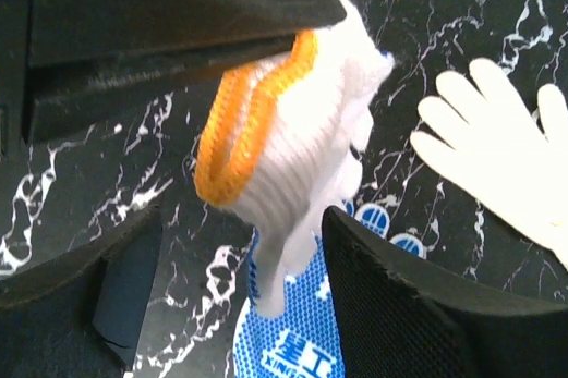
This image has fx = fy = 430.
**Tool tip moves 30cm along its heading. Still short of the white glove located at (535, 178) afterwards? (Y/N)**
N

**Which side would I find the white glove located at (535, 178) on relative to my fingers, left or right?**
right

